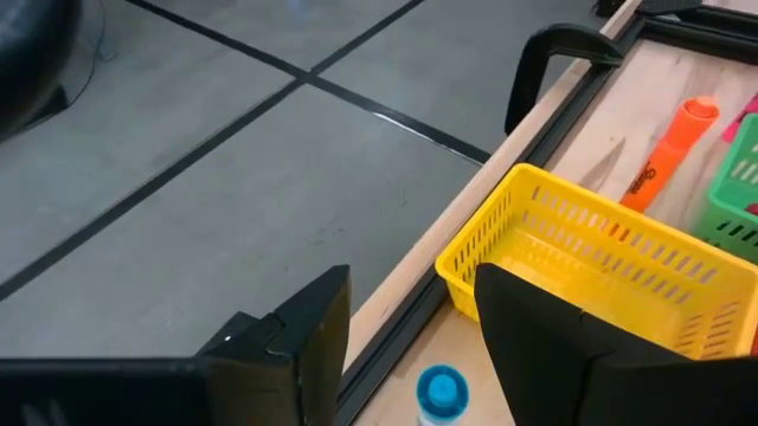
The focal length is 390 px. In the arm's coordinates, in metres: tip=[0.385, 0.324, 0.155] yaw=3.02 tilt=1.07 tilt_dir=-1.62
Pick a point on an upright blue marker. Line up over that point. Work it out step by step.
Upright blue marker: pixel (442, 391)
Going straight down, the gripper lands at: (433, 420)
Gap right in the picture ≈ 0.005 m
Gap up in the picture ≈ -0.017 m (measured in the arm's xy plane; from this camera angle, the point appears above the landing spot)
Picture right, in the arm's axes = (cos(yaw), sin(yaw)) = (cos(3.02), sin(3.02)) = (-0.993, 0.121)
Picture up, in the arm's axes = (-sin(yaw), cos(yaw)) = (-0.121, -0.993)
Move = gap right × picture right + gap up × picture up = 0.005 × (-0.993, 0.121) + (-0.017) × (-0.121, -0.993) = (-0.003, 0.017) m
Target = tip + move = (0.385, 0.324) + (-0.003, 0.017) = (0.382, 0.341) m
Distance to move = √((-0.003)² + 0.017²) = 0.017 m
Lined up to begin with (within 0.02 m)? 0.017 < 0.02, so yes
